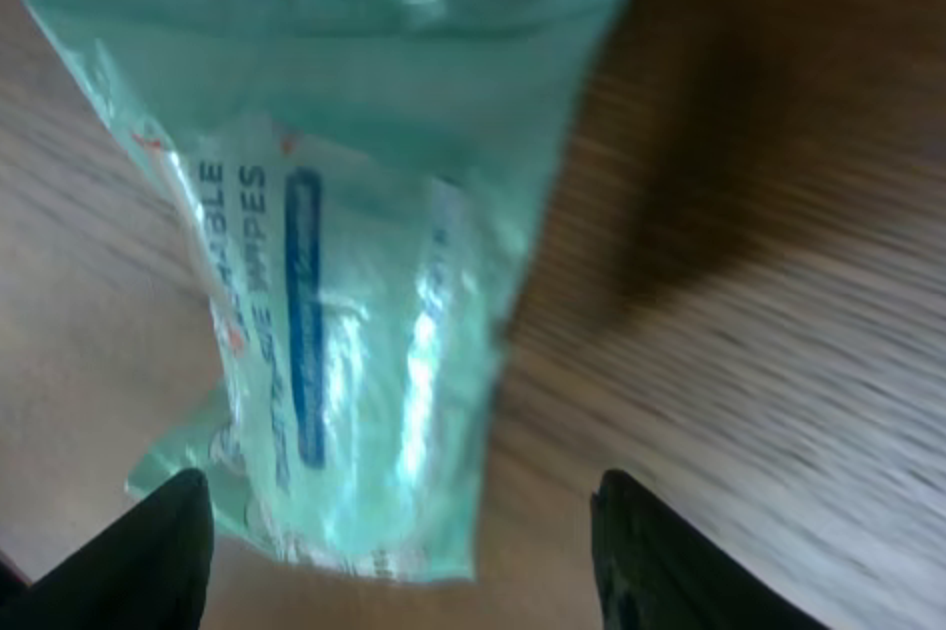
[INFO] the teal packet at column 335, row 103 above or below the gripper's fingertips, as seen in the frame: above
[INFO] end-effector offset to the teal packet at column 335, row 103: left 8 millimetres; up 55 millimetres; forward 14 millimetres
